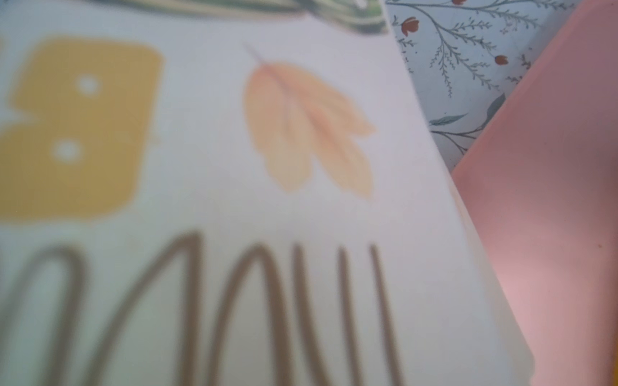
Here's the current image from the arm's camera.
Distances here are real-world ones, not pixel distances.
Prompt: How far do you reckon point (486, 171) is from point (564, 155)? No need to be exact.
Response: It's about 5 cm.

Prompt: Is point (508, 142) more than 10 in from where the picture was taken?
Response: No.

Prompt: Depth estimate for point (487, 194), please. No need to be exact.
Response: I'd estimate 18 cm.

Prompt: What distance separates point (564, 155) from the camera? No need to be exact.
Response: Estimated at 17 cm.

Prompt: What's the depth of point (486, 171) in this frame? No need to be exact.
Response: Estimated at 18 cm.

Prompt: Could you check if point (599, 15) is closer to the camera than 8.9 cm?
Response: No.

